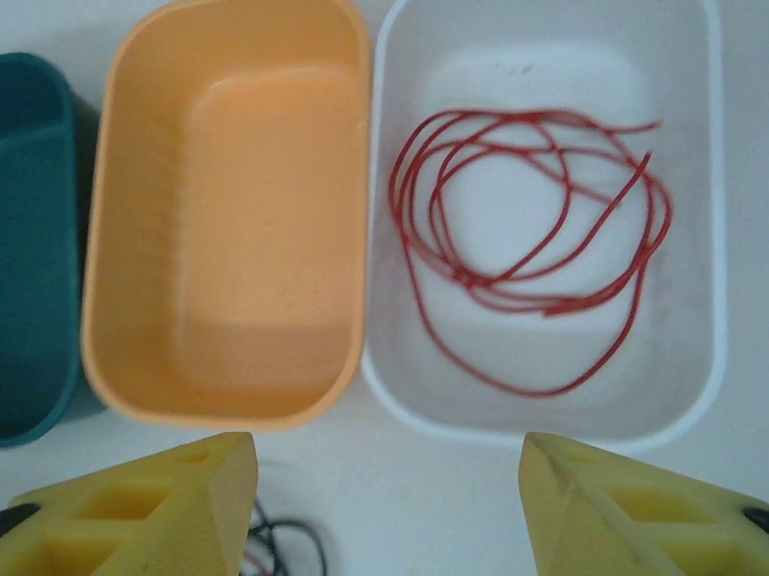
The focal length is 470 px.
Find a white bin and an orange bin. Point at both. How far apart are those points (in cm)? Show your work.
White bin: at (517, 73), depth ≈ 29.4 cm
Orange bin: at (222, 228), depth ≈ 32.0 cm
Difference in the image plane ≈ 21.4 cm
Depth difference = 32.0 − 29.4 = 2.6 cm
Distance = √(difference in the image plane² + depth difference²) = √(21.4² + 2.6²) = 21.6 cm
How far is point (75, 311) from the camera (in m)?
0.264
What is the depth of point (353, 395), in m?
0.293
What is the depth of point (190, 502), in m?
0.066
